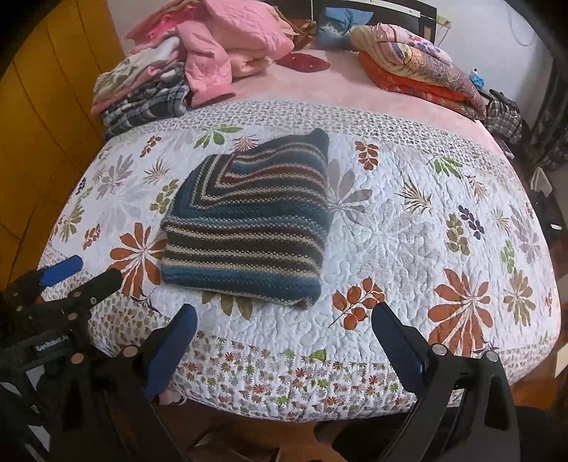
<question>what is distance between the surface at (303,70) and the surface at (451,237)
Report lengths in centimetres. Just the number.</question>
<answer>85</answer>
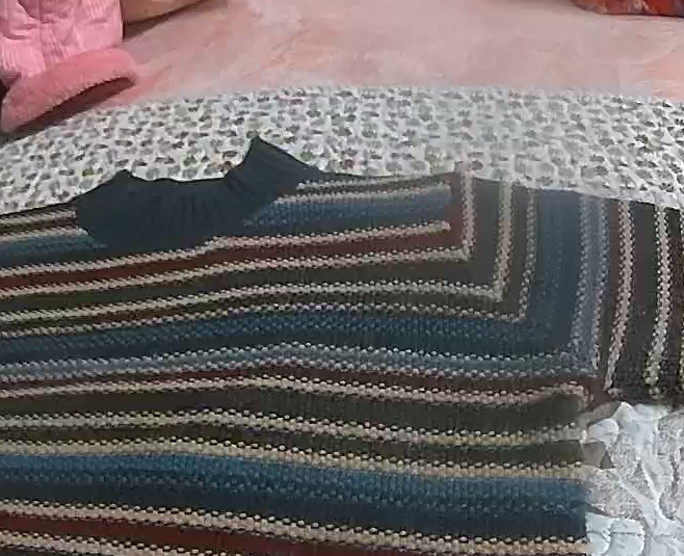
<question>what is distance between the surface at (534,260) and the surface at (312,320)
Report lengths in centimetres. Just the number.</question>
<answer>14</answer>
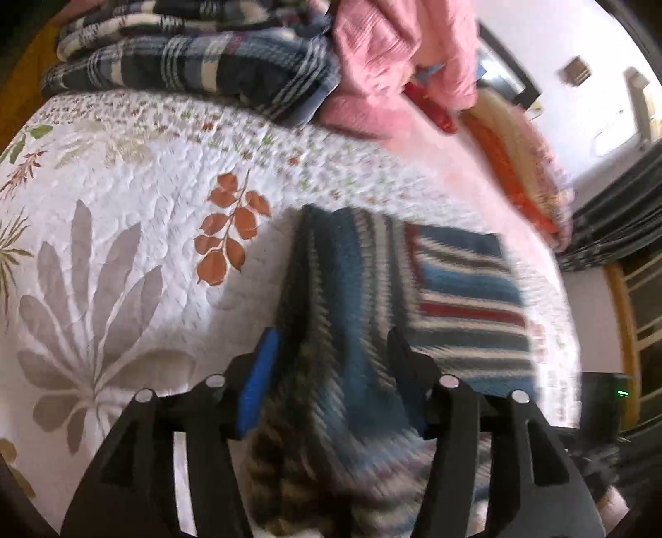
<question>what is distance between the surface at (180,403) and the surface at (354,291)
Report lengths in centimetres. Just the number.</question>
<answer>12</answer>
